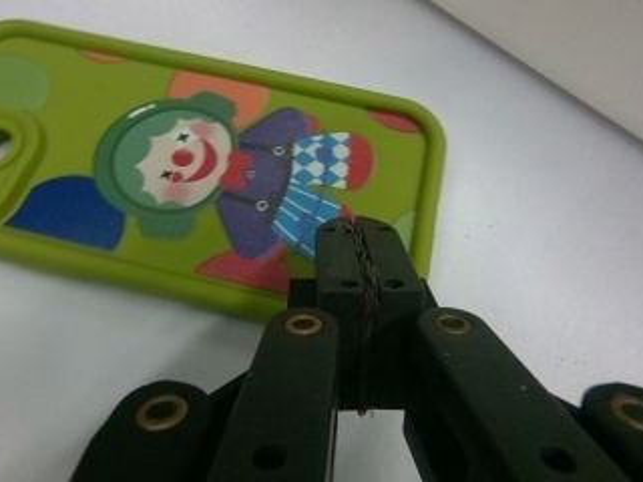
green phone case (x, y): (177,171)
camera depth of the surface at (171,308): 11.6 centimetres.
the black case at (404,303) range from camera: Not found.
